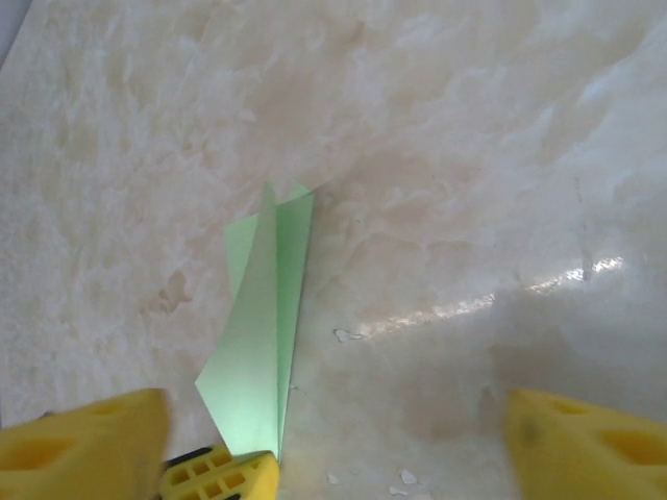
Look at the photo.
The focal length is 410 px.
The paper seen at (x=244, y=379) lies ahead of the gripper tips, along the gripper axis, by 105 millimetres.
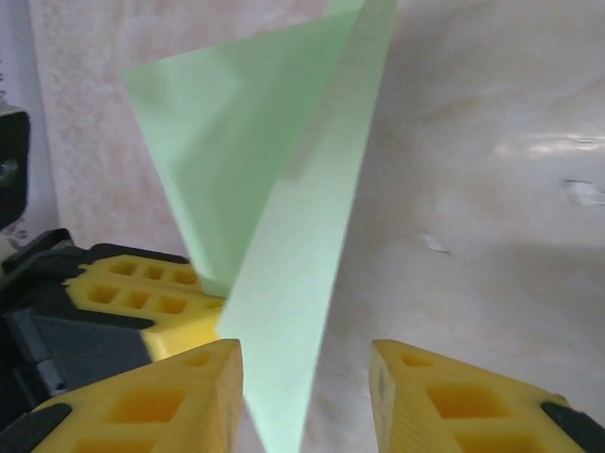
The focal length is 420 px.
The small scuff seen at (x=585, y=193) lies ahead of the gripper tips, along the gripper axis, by 33 millimetres.
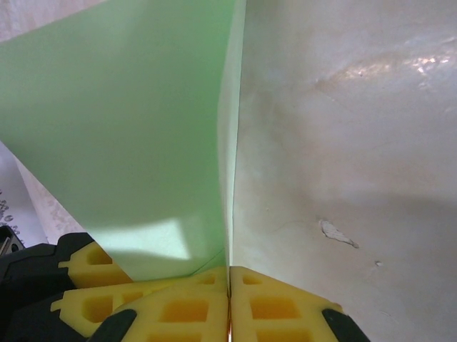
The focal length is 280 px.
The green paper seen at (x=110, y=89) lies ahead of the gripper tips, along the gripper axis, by 5 millimetres.
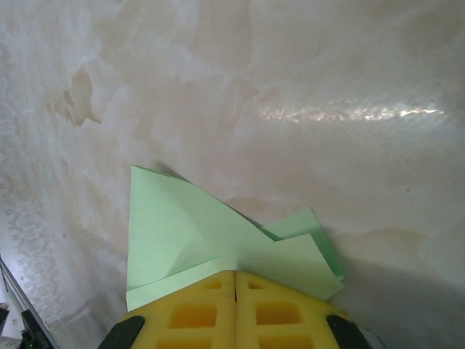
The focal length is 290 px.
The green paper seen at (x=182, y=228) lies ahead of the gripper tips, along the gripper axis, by 18 millimetres.
